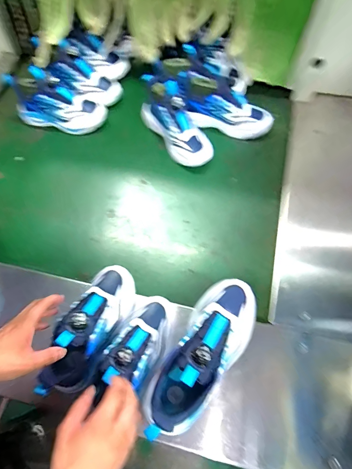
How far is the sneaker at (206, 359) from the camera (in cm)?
48.4
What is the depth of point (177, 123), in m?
0.684
